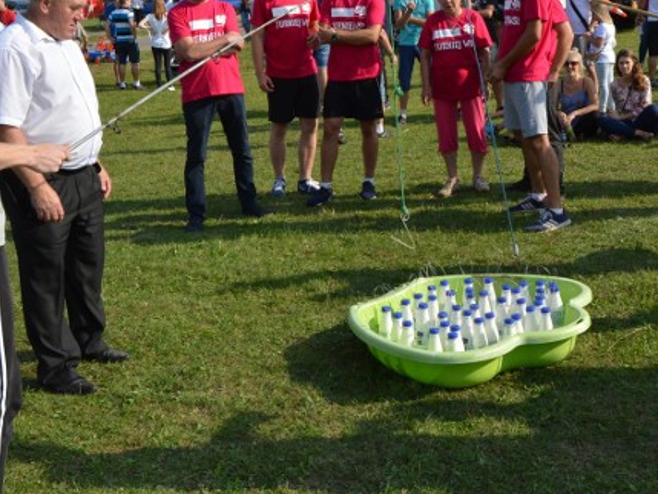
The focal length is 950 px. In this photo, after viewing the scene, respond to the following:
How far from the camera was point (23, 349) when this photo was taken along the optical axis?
5.30 m

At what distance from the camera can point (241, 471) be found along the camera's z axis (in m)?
3.81

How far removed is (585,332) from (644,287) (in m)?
0.86

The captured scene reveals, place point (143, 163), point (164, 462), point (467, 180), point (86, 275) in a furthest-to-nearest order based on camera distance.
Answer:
point (143, 163)
point (467, 180)
point (86, 275)
point (164, 462)

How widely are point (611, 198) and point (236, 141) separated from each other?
3.03 m

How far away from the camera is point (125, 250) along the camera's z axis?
7201 mm

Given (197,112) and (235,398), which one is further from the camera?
(197,112)

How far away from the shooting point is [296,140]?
11.5 m

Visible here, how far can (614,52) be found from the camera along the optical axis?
421 inches

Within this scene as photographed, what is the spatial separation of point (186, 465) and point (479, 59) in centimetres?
494

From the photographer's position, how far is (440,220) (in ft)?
23.8

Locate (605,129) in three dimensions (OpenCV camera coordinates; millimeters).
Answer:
(2986, -1266, 9961)

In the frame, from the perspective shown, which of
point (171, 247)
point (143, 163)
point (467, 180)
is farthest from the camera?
point (143, 163)

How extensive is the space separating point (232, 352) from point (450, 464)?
1.68 m

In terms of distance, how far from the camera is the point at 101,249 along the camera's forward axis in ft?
16.1

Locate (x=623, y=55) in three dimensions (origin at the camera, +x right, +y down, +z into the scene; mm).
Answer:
(3298, -2138, 10247)

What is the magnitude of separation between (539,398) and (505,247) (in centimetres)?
234

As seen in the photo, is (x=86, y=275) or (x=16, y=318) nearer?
(x=86, y=275)

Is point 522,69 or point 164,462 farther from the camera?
point 522,69

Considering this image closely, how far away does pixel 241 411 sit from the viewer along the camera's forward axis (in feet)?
14.2

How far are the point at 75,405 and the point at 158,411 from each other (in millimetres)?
406

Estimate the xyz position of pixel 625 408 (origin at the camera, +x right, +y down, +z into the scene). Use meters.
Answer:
(1.26, 0.69, 3.98)

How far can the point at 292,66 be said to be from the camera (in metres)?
7.89
